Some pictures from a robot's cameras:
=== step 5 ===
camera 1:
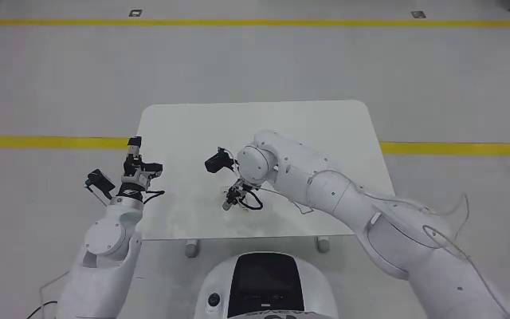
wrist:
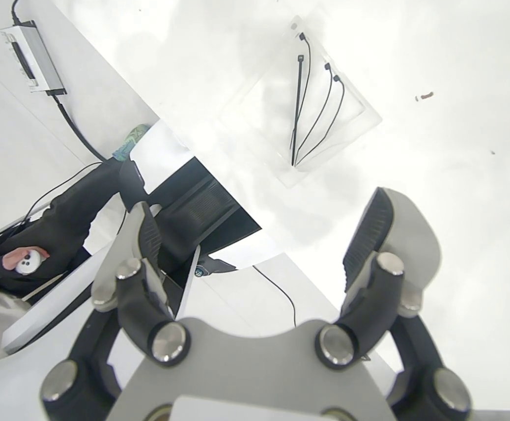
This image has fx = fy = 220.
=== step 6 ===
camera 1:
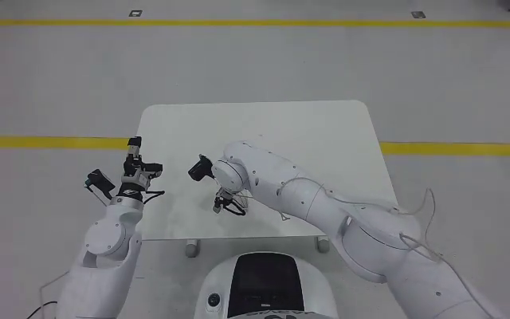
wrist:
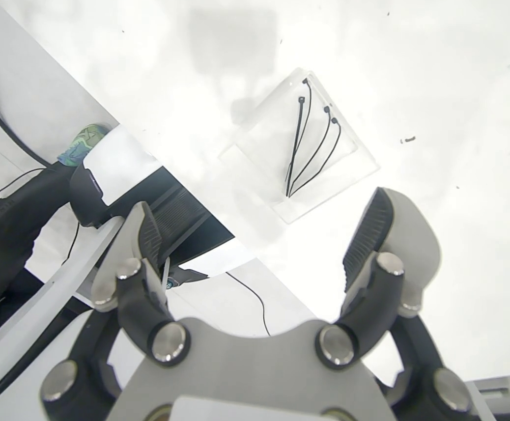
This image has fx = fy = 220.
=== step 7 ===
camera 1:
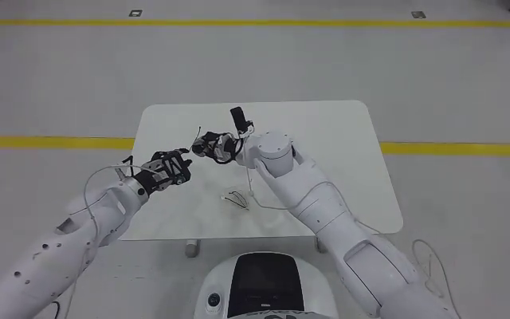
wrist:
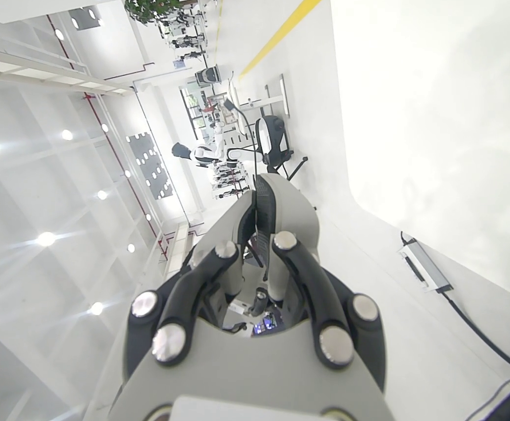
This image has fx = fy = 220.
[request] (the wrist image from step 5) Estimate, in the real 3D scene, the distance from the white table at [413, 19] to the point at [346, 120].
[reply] 7.9 cm
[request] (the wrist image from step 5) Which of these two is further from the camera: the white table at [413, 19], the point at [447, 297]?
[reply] the point at [447, 297]
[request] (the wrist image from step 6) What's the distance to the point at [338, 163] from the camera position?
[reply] 21.1 cm
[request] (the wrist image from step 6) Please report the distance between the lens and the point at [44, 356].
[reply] 30.7 cm
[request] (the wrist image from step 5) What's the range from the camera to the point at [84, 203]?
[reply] 77.9 cm
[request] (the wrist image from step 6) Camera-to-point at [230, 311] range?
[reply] 162.8 cm
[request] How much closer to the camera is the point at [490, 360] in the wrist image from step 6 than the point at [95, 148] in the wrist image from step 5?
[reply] 75.2 cm
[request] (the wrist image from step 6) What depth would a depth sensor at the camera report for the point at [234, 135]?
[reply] 20.4 cm
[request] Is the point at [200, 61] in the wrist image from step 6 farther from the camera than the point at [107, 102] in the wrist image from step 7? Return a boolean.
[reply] false
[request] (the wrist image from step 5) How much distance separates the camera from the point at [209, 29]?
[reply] 17.7 cm
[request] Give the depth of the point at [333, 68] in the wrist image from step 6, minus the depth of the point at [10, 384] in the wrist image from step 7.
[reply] -304.5 cm
